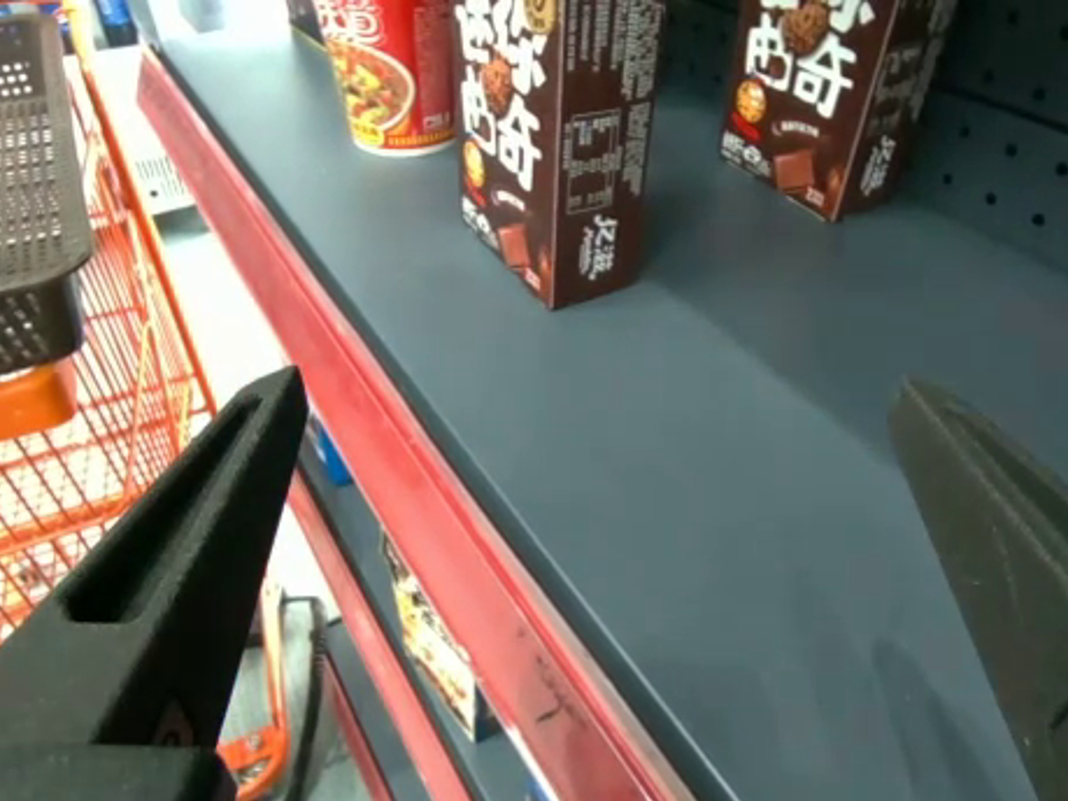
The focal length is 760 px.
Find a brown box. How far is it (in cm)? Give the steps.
Position in the image: (838, 57)
Opposite edges: (731, 87), (918, 114)
Apparent size = √((918 - 731)² + (114 - 87)²) = 189 px
Real size ≈ 9.6 cm
Depth = focal length × real size / apparent size = 760 × 9.6 / 189 = 38.6 cm
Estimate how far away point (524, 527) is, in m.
0.26
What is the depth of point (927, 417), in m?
0.11
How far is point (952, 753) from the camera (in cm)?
20.6
